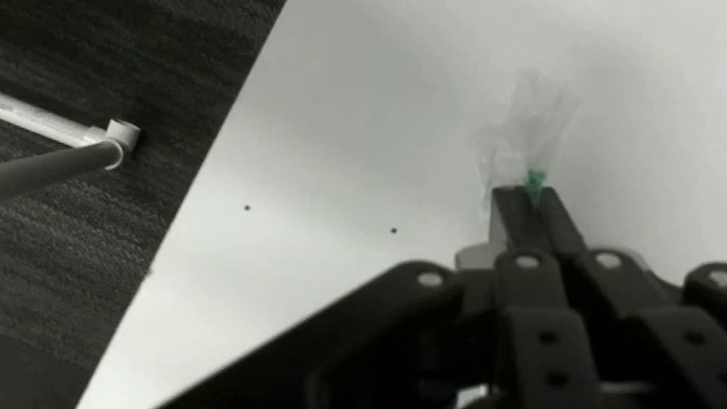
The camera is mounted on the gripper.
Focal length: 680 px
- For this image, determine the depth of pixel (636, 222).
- ~21.4 cm
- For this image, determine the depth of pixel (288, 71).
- ~20.3 cm
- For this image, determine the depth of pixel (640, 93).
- ~21.0 cm
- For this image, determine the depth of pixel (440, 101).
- ~20.6 cm
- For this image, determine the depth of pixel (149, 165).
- ~98.7 cm
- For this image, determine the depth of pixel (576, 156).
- ~21.0 cm
